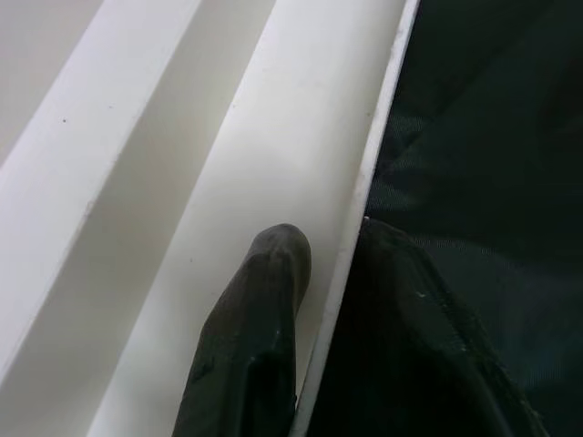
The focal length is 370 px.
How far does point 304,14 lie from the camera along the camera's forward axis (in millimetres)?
153

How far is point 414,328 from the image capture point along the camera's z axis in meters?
0.060

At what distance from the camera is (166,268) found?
0.143m

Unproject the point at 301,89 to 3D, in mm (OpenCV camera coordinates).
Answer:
(2, -56, 160)

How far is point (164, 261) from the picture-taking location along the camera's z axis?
0.472ft

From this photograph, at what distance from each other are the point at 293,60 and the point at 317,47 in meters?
0.012

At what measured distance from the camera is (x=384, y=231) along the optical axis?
7.3cm

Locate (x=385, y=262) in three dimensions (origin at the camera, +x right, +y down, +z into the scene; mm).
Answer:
(17, 8, 70)

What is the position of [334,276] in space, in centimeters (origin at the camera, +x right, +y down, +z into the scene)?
(0.7, 1.1, 7.1)

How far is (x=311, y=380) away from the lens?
2.62 inches

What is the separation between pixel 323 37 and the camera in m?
0.157

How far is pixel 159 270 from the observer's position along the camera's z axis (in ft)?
0.469

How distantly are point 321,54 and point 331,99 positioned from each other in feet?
0.073

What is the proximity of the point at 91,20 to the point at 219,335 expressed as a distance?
0.164 m

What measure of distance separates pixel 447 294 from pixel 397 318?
0.018 meters

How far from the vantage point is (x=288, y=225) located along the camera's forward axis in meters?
0.123

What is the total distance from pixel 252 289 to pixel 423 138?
0.353 feet
